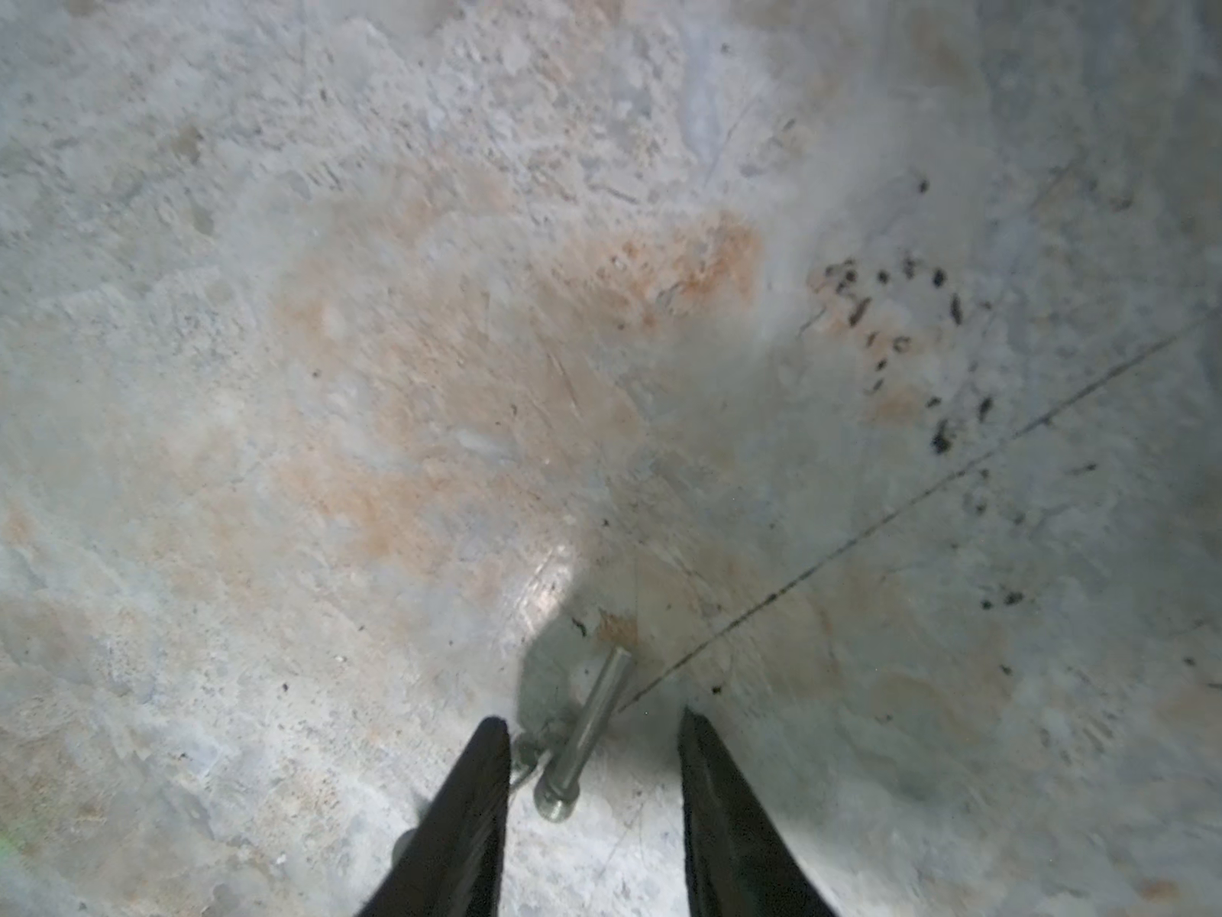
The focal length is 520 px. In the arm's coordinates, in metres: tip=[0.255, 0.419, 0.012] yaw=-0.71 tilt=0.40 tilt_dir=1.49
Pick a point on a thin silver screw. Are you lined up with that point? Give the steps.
Thin silver screw: pixel (582, 734)
Spot straight below the gripper: (588, 726)
Gap right in the picture ≈ -0.002 m
Gap up in the picture ≈ -0.001 m
Picture right, in the arm's axes = (cos(yaw), sin(yaw)) = (cos(-0.71), sin(-0.71)) = (0.758, -0.652)
Picture up, in the arm's axes = (-sin(yaw), cos(yaw)) = (0.652, 0.758)
Move = gap right × picture right + gap up × picture up = -0.002 × (0.758, -0.652) + (-0.001) × (0.652, 0.758) = (-0.002, 0.001) m
New position = tip + move = (0.255, 0.419) + (-0.002, 0.001) = (0.253, 0.420) m
Length of the move = √((-0.002)² + 0.001²) = 0.002 m
Lined up (within 0.02 m)? 0.002 < 0.02, so yes
